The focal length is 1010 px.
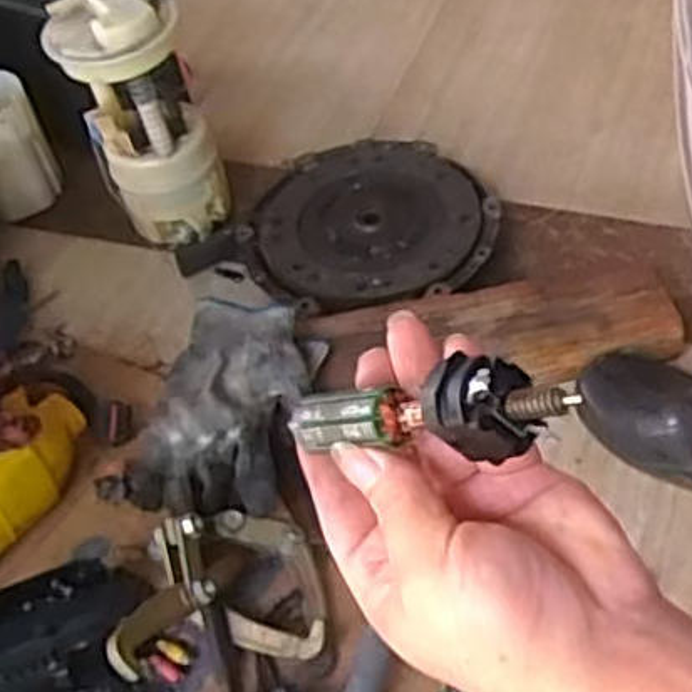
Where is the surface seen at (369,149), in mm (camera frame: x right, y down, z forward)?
(27, -207, 1075)

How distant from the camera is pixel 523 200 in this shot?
41.08 inches

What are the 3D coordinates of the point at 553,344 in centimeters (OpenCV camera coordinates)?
(17.7, -0.2, 83.9)

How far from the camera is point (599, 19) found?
4.077 feet

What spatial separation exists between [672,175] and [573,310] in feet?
0.894

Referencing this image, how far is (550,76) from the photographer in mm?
1179

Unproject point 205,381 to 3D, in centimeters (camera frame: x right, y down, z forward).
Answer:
(-11.3, 2.9, 83.9)

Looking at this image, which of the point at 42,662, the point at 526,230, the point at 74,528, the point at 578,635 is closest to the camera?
the point at 578,635

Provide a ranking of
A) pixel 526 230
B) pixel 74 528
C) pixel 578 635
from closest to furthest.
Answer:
pixel 578 635 < pixel 74 528 < pixel 526 230

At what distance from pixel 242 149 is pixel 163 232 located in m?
0.154

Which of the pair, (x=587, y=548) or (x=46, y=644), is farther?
(x=46, y=644)

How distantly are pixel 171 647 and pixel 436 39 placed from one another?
821 millimetres

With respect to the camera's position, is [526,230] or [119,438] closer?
[119,438]

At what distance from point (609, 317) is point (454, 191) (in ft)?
0.793

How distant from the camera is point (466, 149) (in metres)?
1.098

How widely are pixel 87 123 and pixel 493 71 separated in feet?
1.545

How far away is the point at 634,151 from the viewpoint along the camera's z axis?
1072mm

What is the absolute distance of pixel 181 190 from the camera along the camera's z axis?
41.20 inches

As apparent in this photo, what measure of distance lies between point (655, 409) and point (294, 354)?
0.974 feet

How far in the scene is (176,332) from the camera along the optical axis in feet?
3.312

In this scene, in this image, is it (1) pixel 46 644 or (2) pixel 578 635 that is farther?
(1) pixel 46 644

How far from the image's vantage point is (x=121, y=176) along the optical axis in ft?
3.427

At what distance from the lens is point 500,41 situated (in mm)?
1242
